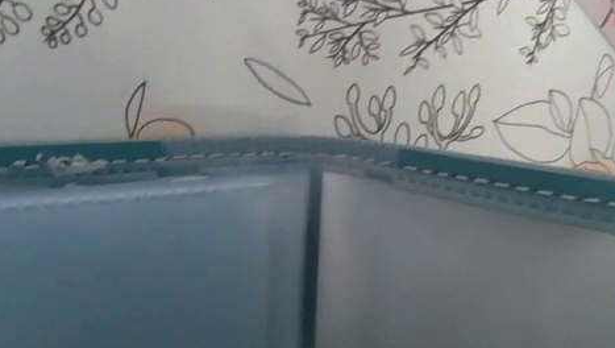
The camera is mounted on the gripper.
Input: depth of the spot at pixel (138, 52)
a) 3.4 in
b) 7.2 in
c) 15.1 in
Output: a)
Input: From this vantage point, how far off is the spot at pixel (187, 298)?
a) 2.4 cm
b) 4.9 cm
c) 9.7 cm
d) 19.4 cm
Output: c)
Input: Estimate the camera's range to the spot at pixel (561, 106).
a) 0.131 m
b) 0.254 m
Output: a)
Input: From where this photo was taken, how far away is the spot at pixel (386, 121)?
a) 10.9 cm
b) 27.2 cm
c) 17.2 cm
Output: a)
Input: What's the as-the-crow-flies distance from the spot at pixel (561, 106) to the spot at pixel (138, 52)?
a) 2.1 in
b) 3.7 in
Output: b)
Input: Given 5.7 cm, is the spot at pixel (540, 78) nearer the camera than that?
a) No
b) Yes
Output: a)
